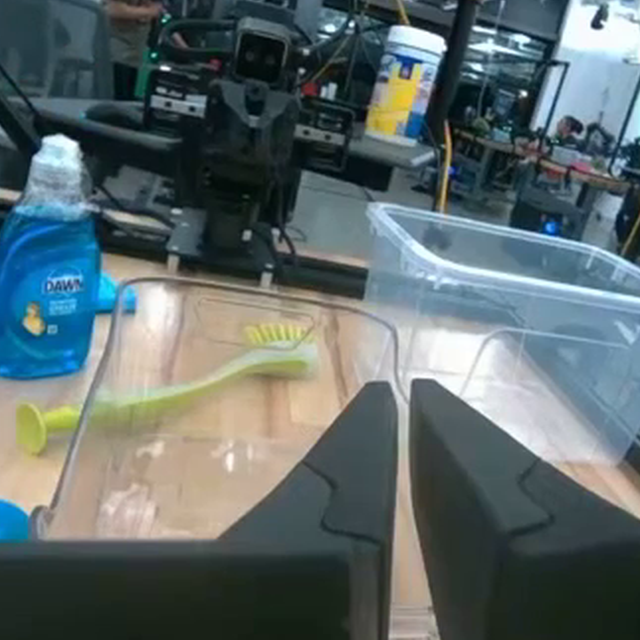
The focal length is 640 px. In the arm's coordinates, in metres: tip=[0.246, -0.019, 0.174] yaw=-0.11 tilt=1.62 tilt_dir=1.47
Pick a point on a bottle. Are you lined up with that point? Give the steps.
Bottle: at (46, 256)
Spot straight below the gripper: below the picture
Gap right in the picture ≈ -0.187 m
Gap up in the picture ≈ 0.309 m
Picture right, in the arm's axes = (cos(yaw), sin(yaw)) = (cos(-0.11), sin(-0.11)) = (0.994, -0.110)
Picture up, in the arm's axes = (-sin(yaw), cos(yaw)) = (0.110, 0.994)
Move = gap right × picture right + gap up × picture up = -0.187 × (0.994, -0.110) + 0.309 × (0.110, 0.994) = (-0.152, 0.328) m
Target = tip + move = (0.246, -0.019) + (-0.152, 0.328) = (0.094, 0.309) m
Distance to move = √((-0.152)² + 0.328²) = 0.362 m
Lined up (within 0.02 m)? 0.362 ≥ 0.02, so no
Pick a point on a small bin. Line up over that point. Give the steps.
Small bin: at (539, 325)
Spot straight below the gripper: below the picture
Gap right in the picture ≈ 0.148 m
Gap up in the picture ≈ 0.323 m
Picture right, in the arm's axes = (cos(yaw), sin(yaw)) = (cos(-0.11), sin(-0.11)) = (0.994, -0.110)
Picture up, in the arm's axes = (-sin(yaw), cos(yaw)) = (0.110, 0.994)
Move = gap right × picture right + gap up × picture up = 0.148 × (0.994, -0.110) + 0.323 × (0.110, 0.994) = (0.183, 0.305) m
Target = tip + move = (0.246, -0.019) + (0.183, 0.305) = (0.429, 0.286) m
Distance to move = √(0.183² + 0.305²) = 0.356 m
Lined up before moving (within 0.02 m)? 0.356 ≥ 0.02, so no
